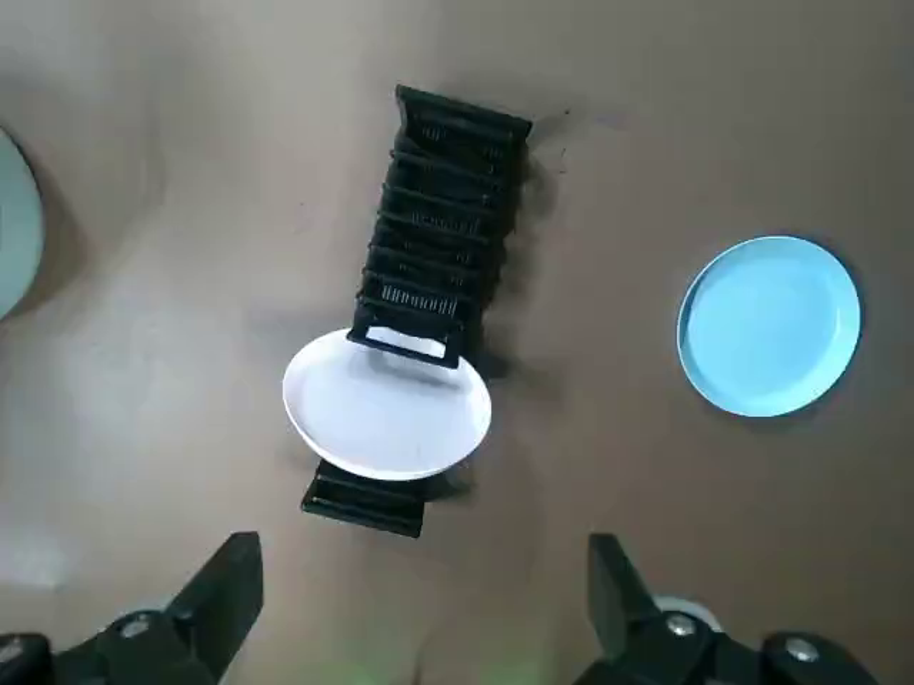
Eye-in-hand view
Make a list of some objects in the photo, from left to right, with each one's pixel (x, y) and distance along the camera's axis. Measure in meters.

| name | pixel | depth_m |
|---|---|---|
| white plate | [22, 230] | 0.523 |
| white plate | [367, 413] | 0.491 |
| black plastic dish rack | [450, 199] | 0.516 |
| light blue plate | [770, 324] | 0.569 |

